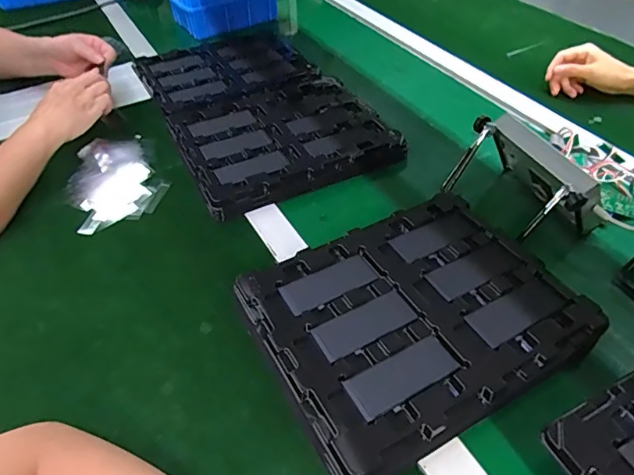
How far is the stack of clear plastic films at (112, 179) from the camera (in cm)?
66.1
